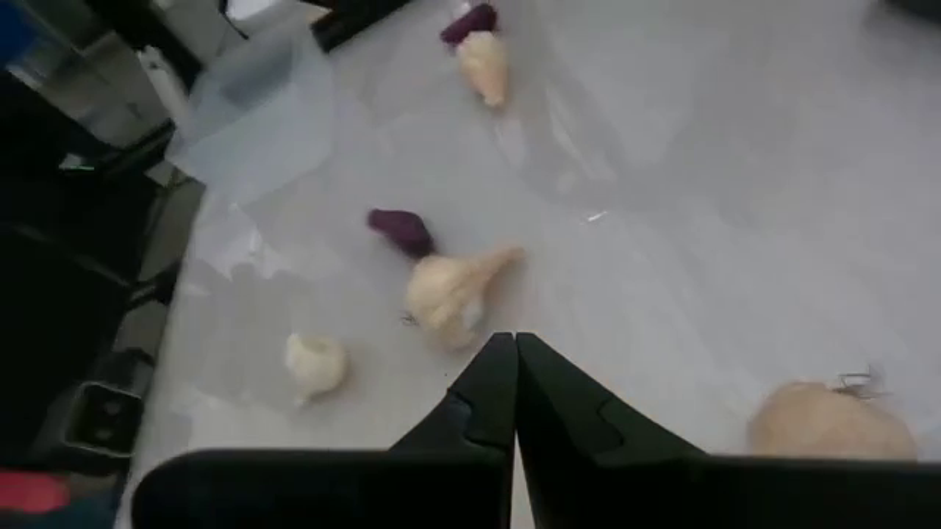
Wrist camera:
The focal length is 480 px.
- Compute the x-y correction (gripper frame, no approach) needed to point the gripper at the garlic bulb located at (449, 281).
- Left: 2.1 centimeters / down: 2.9 centimeters.
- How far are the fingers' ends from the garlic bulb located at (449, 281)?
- Around 11.5 centimeters.
